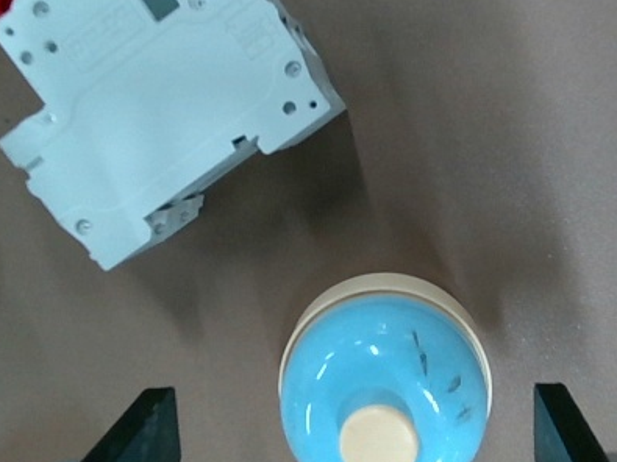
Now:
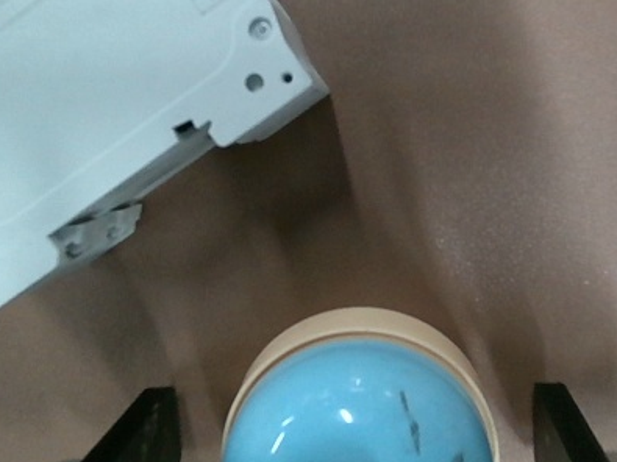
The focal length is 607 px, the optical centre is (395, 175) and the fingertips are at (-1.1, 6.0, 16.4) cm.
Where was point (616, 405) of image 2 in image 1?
[579, 348]
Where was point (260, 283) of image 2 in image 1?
[294, 254]
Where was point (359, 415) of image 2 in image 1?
[383, 349]
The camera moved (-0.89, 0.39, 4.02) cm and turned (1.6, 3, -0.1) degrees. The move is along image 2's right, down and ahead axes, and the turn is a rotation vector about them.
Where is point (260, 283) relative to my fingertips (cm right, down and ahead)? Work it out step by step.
Same point in image 1: (294, 254)
Lens distortion: small
With the camera's turn undone = (294, 254) rotated by (-1.6, -3, 0.1) degrees = (260, 272)
Disparity in y = 272 − 283 = -11 px
Pixels from centre = 272 − 175 = 97 px
Depth = (focal length × move down − pixels from centre × move ahead) ÷ disparity = (607 × 0.39 − 97 × 4.02) ÷ (-11) = (236.73 − 389.94) ÷ (-11) = -153.21 ÷ (-11) = 13.9 cm
Right of the camera = (x − centre x) × depth ÷ focal length = (260 − 395) × 13.9 ÷ 607 = -3.1 cm
Down from the camera = (y − centre y) × depth ÷ focal length = (283 − 175) × 13.9 ÷ 607 = 2.5 cm
Offset = (right, down, depth) − fingertips = (-3.1, 2.5, 13.9) − (-1.1, 6.0, 16.4) = (-2.0, -3.5, -2.5) cm
Between the fingers? no
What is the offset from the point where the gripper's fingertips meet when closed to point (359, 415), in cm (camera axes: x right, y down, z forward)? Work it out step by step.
Same point in image 1: (383, 349)
Lens distortion: small
With the camera's turn undone = (383, 349) rotated by (-1.6, -3, 0.1) degrees = (351, 368)
Disparity in y = 368 − 415 = -47 px
Pixels from centre = 368 − 175 = 193 px
Depth = (focal length × move down − pixels from centre × move ahead) ÷ disparity = (607 × 0.39 − 193 × 4.02) ÷ (-47) = (236.73 − 775.86) ÷ (-47) = -539.13 ÷ (-47) = 11.5 cm
Right of the camera = (x − centre x) × depth ÷ focal length = (359 − 395) × 11.5 ÷ 607 = -0.7 cm
Down from the camera = (y − centre y) × depth ÷ focal length = (415 − 175) × 11.5 ÷ 607 = 4.5 cm
Offset = (right, down, depth) − fingertips = (-0.7, 4.5, 11.5) − (-1.1, 6.0, 16.4) = (0.4, -1.5, -4.9) cm
Between the fingers? no
